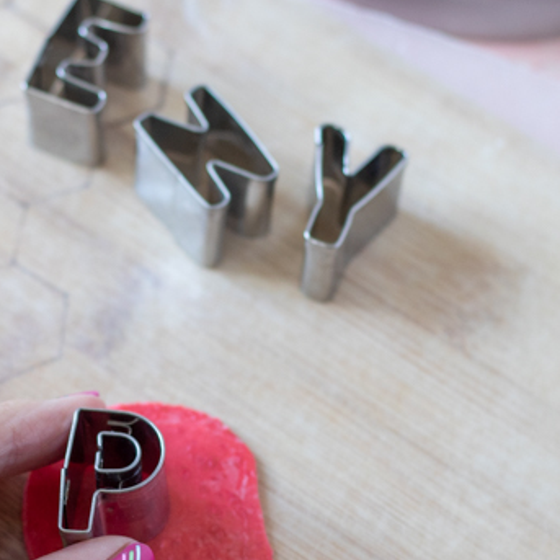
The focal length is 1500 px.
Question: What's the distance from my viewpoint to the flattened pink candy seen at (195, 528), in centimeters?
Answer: Approximately 26.1 cm.

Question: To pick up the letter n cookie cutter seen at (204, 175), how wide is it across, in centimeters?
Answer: Looks like 2.5 cm.

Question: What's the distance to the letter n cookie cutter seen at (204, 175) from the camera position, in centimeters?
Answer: Roughly 29.8 cm from the viewpoint.

